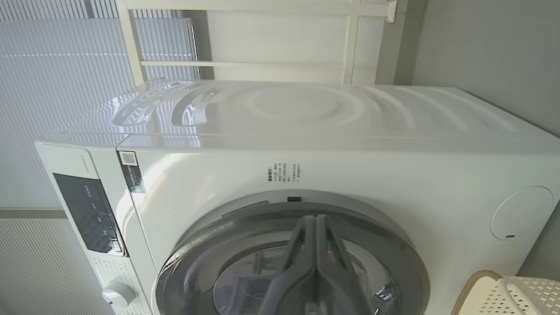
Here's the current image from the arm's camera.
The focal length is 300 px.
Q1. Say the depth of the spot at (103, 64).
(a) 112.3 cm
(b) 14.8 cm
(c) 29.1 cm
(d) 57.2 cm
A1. a

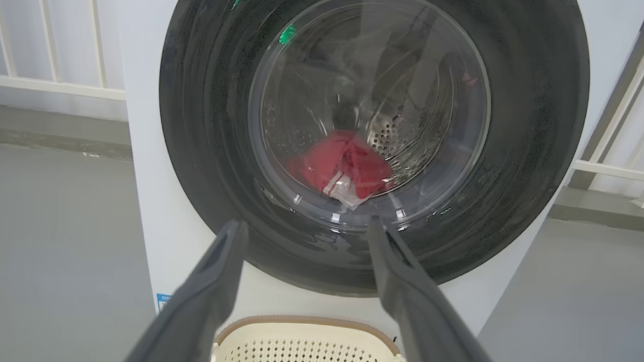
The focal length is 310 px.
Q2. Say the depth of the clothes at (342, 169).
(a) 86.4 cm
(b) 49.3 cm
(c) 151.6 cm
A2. b

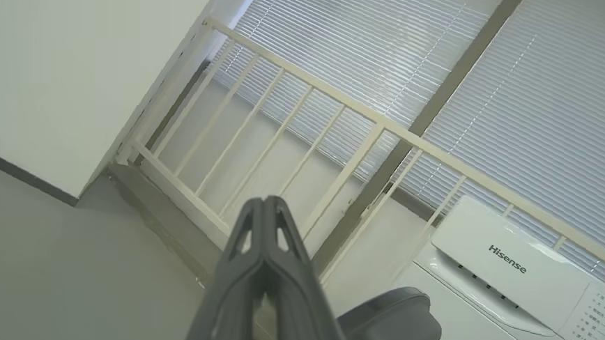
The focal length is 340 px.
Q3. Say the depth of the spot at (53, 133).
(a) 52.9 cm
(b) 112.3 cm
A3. b

